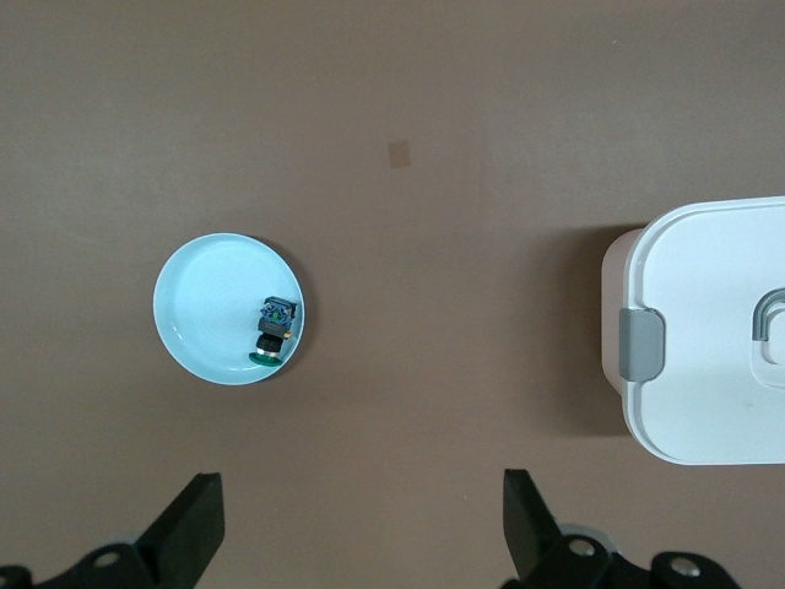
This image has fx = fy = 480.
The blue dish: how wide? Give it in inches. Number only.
7.2
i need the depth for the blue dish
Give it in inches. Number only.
22.9
